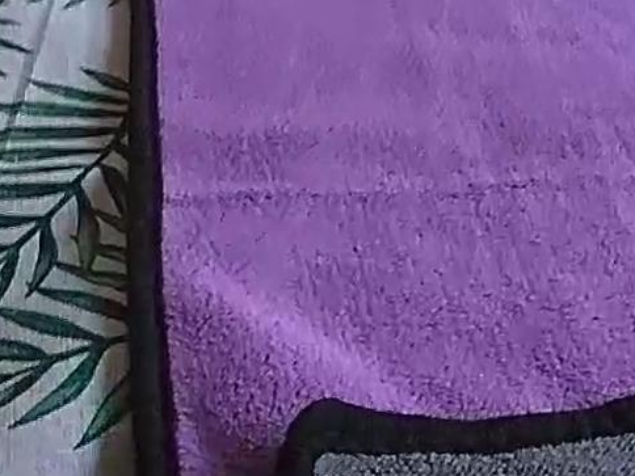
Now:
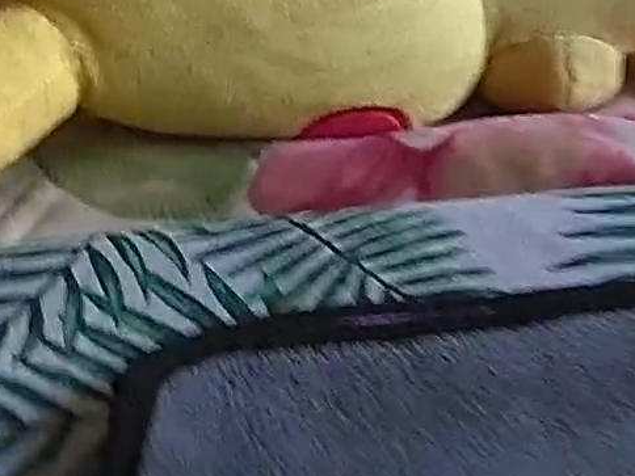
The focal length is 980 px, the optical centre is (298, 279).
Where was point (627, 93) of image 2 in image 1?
out of view
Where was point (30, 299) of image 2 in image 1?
out of view
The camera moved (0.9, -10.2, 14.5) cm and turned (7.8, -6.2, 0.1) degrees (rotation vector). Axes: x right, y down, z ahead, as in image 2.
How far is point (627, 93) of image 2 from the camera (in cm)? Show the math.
Match in image 1: out of view, so can't triangulate
Estimated depth ≈ 41.0 cm
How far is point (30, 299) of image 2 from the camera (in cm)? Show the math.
Match in image 1: out of view, so can't triangulate
Estimated depth ≈ 27.1 cm
